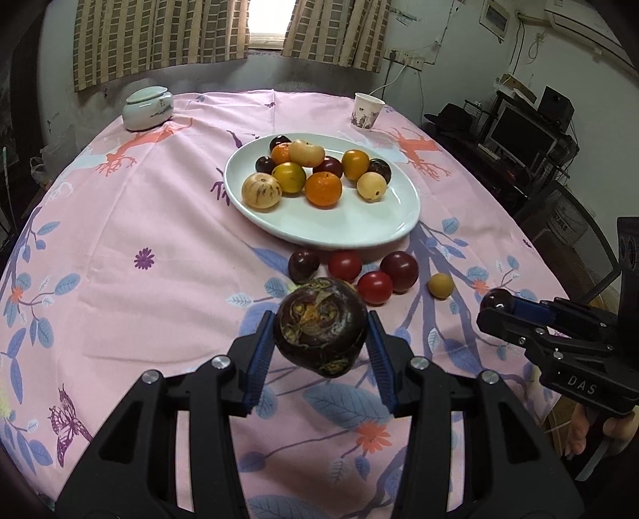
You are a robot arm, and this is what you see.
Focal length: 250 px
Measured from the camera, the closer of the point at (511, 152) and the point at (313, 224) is the point at (313, 224).
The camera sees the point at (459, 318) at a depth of 228 mm.
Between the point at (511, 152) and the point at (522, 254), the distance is 1271 mm.
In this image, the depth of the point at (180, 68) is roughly 760 mm.
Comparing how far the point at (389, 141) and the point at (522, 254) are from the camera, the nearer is the point at (522, 254).
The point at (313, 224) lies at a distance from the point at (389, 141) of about 344 mm.
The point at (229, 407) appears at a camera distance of 61 mm.
